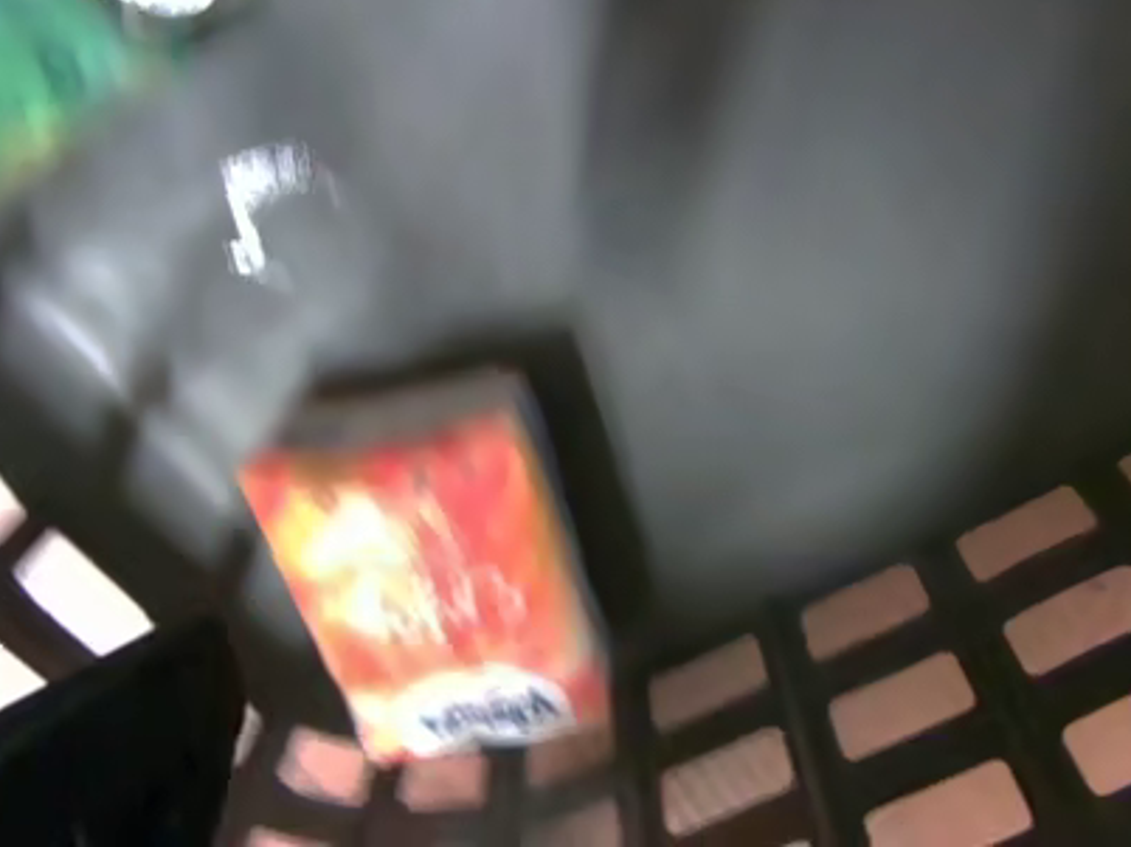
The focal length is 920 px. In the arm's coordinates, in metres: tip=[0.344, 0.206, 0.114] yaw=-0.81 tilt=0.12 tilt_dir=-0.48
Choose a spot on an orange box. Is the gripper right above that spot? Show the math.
Orange box: pixel (431, 572)
Spot straight below the gripper: (628, 325)
Gap right in the image ≈ -0.038 m
Gap up in the image ≈ -0.037 m
Image right, in the arm's axes = (cos(yaw), sin(yaw)) = (cos(-0.81), sin(-0.81)) = (0.689, -0.724)
Image up, in the arm's axes = (-sin(yaw), cos(yaw)) = (0.724, 0.689)
Move = gap right · image right + gap up · image up = -0.038 · (0.689, -0.724) + (-0.037) · (0.724, 0.689) = (-0.053, 0.002) m
Target = tip + move = (0.344, 0.206) + (-0.053, 0.002) = (0.291, 0.208) m
Length of the move = √((-0.053)² + 0.002²) = 0.053 m
Lined up (within 0.02 m)? 0.053 ≥ 0.02, so no
